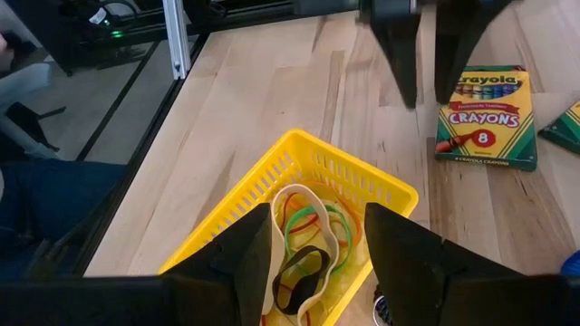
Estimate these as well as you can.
What's the lateral misalignment of the yellow basket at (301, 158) relative to the jaws (m)?

0.006 m to the left

Would you need to slide right to line up with the crayon box at (486, 134)?
[a] Yes
[b] No

a

Forward gap along the tool axis between gripper tips and the crayon box at (486, 134)?
[a] 0.139 m
[b] 0.073 m

a

How far away from the viewer does the yellow basket sit?
[a] 0.248 m
[b] 0.069 m
[c] 0.162 m
[d] 0.105 m

a

